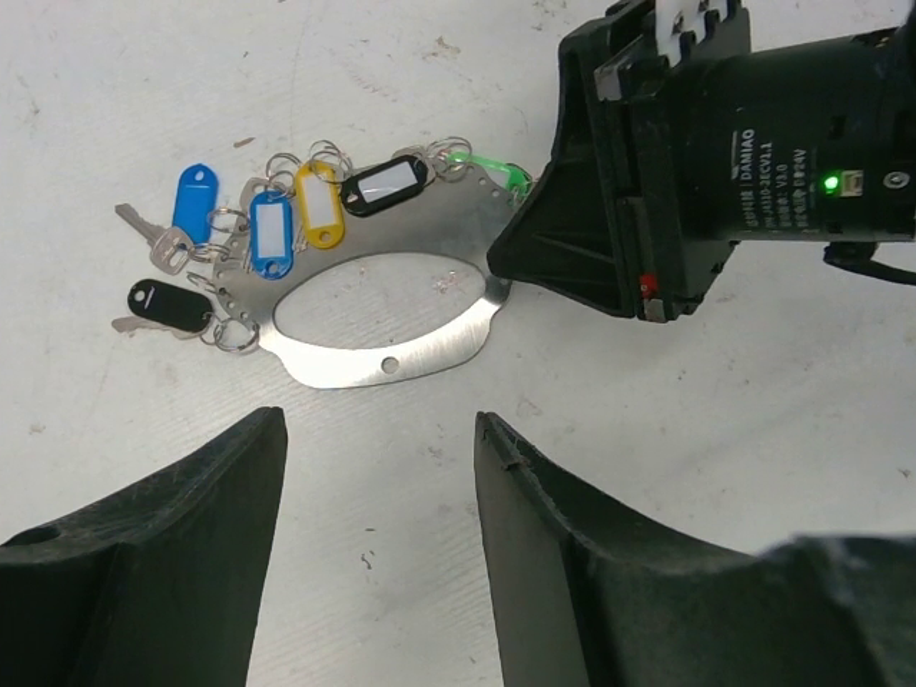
Prompt: A horizontal scan of the image sees the black-tagged key at (391, 182) before the bare silver key at (172, 246). At which edge, right or left, does the scan finish?
Response: left

Prompt: Is pulling the bare silver key at (172, 246) to the left in the photo a way to move it away from the black-tagged key at (391, 182)?
Response: yes

